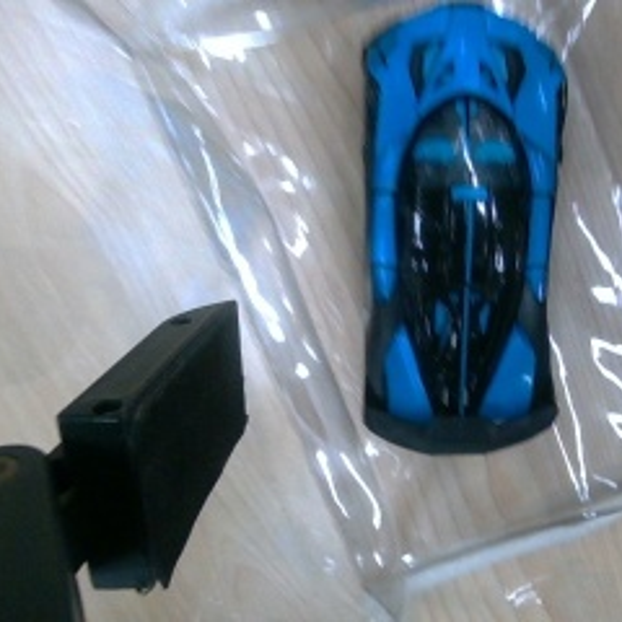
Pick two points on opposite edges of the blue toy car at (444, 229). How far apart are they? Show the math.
Actual span ≈ 6.2 cm
Edges: (369, 229), (550, 229)
Span in pixels = 550 − 369 = 181 px
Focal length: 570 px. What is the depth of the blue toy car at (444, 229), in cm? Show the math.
Distance = focal length × actual span / span in pixels = 570 × 6.2 / 181 = 19.5 cm
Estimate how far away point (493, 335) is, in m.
0.20
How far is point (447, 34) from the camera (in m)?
0.18
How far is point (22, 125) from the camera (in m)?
0.19
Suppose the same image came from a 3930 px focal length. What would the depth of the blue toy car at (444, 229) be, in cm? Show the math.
Distance = focal length × actual span / span in pixels = 3930 × 6.2 / 181 = 134.6 cm
